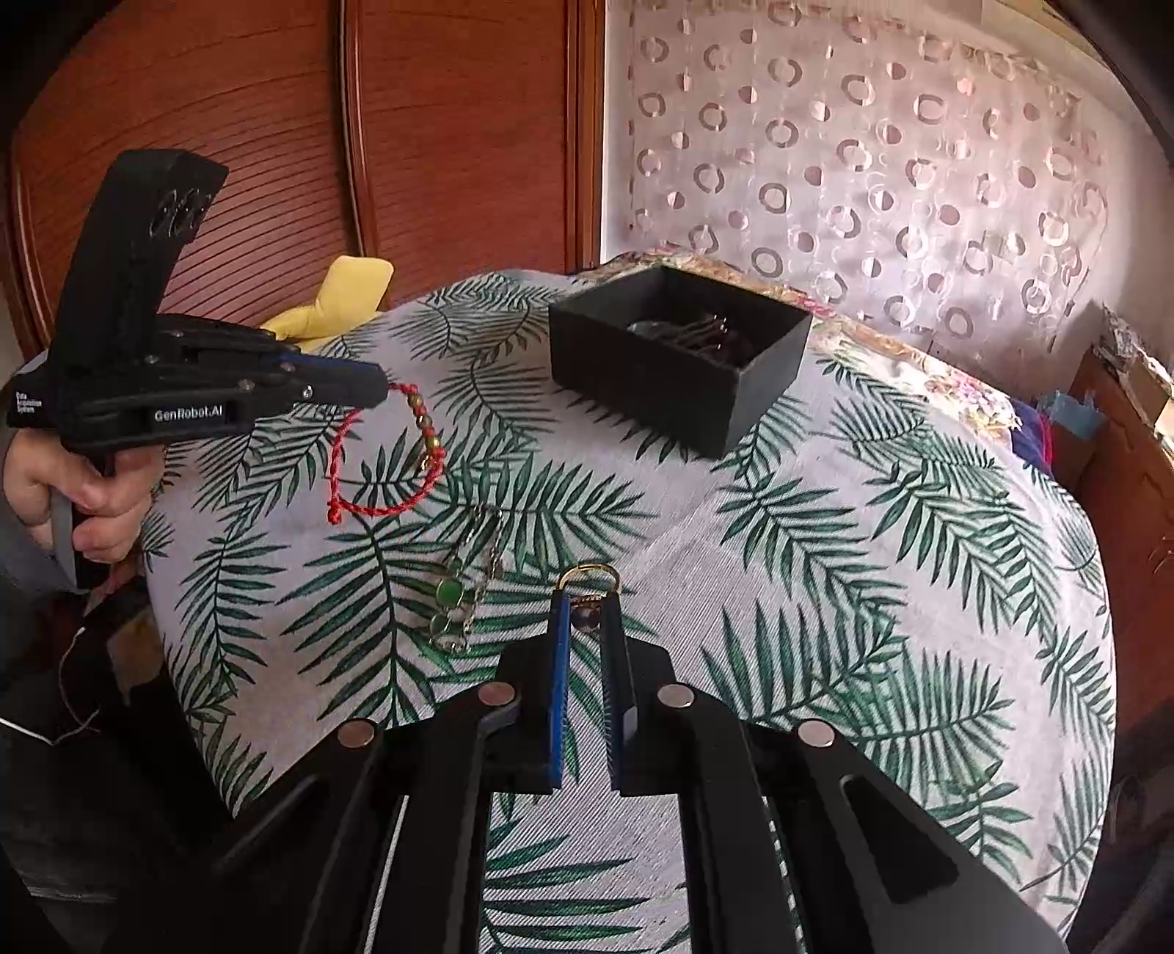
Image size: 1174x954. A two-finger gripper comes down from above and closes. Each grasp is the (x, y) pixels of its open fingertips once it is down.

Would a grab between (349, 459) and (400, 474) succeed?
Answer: No

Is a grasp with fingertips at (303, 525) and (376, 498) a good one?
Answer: Yes

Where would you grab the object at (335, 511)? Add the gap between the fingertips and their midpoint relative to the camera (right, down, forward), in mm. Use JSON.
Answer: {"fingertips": [[319, 491], [360, 480]], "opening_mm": 26, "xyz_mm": [-137, -6, 226]}

